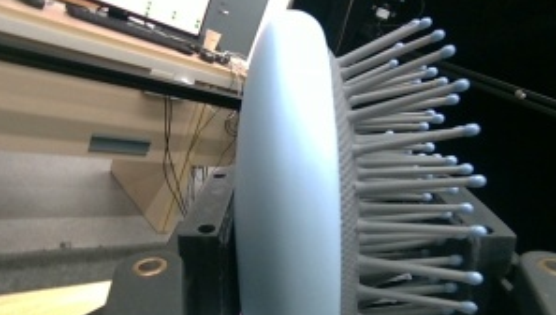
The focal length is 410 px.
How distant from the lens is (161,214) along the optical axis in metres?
1.693

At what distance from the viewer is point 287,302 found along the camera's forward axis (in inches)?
2.66

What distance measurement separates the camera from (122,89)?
1.342 m

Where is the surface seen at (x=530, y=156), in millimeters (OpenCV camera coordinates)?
(655, -2, 1037)

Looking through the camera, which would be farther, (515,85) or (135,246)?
(135,246)

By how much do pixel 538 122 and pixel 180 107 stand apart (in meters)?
1.126

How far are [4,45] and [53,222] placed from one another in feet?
2.882

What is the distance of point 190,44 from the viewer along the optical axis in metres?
1.645

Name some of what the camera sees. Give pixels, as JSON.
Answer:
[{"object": "bristles", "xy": [412, 175]}]

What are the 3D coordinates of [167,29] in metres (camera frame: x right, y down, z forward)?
(-0.445, -0.516, 1.668)

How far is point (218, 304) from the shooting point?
0.079 metres

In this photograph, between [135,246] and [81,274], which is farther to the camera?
[135,246]

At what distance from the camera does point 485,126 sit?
1.132 m

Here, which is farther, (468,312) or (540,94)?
(540,94)

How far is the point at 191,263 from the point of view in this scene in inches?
3.11

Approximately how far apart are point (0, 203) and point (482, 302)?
69.95 inches

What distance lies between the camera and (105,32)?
1.306 m

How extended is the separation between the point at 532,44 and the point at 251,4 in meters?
4.445
